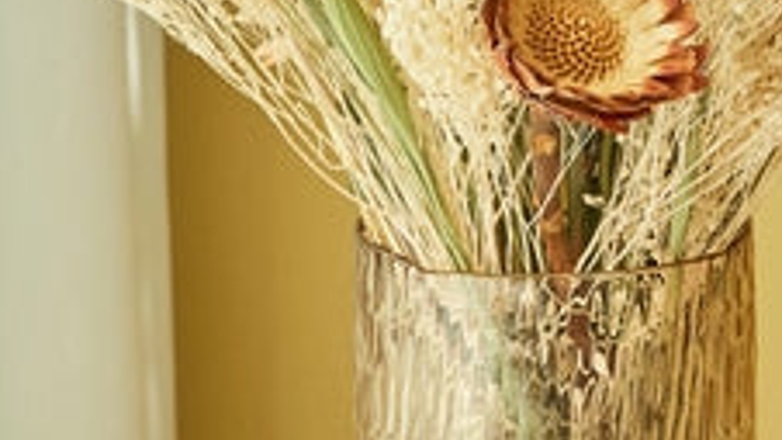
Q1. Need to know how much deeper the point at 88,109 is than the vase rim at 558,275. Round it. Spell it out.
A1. Twenty-four centimetres.

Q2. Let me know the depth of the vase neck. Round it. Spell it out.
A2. One hundred twenty-nine centimetres.

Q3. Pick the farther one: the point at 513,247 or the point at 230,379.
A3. The point at 230,379.

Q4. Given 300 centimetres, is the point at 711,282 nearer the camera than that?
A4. Yes.

